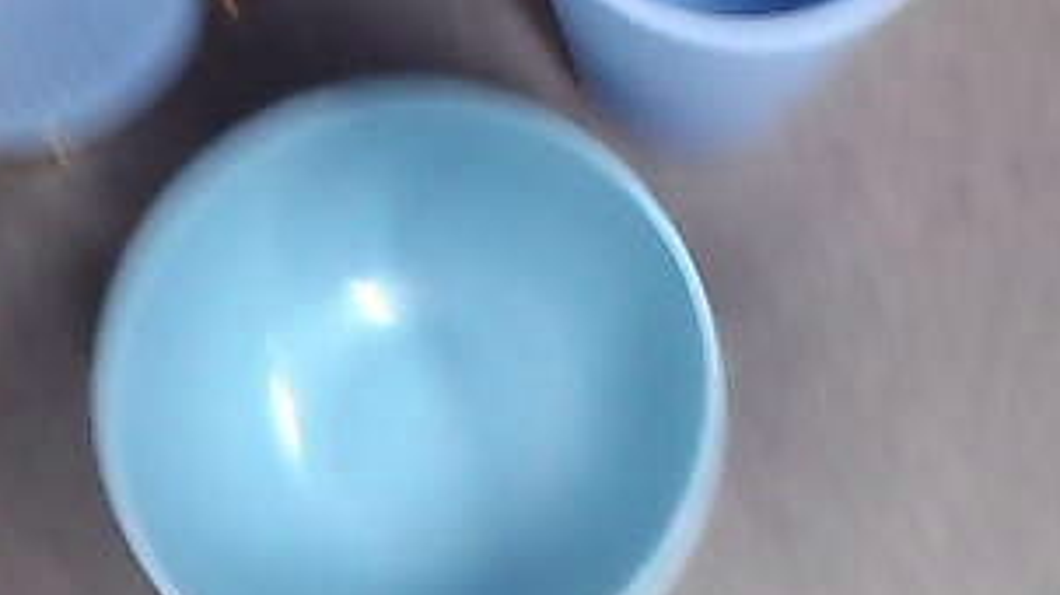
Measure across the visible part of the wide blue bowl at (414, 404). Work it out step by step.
True size ≈ 12.0 cm
Edges: (96, 400), (722, 400)
Size in the image = 722 - 96 = 626 px
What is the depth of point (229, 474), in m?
0.33
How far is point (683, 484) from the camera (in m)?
0.30
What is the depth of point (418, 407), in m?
0.36
